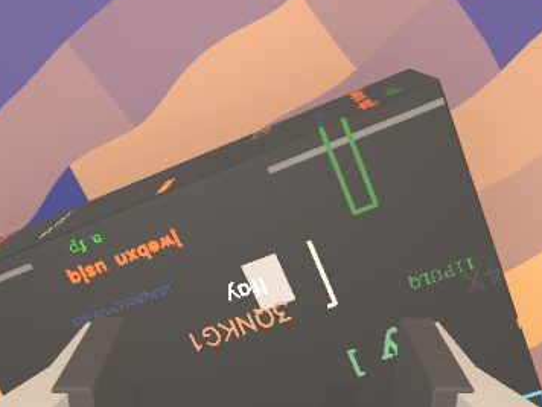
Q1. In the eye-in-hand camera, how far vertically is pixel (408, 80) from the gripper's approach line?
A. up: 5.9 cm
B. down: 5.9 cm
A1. A

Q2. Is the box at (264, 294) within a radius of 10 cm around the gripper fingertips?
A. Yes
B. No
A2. A

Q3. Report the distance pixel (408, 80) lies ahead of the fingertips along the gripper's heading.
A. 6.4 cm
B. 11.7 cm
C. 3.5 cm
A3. A

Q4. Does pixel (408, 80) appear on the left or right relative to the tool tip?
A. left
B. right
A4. B

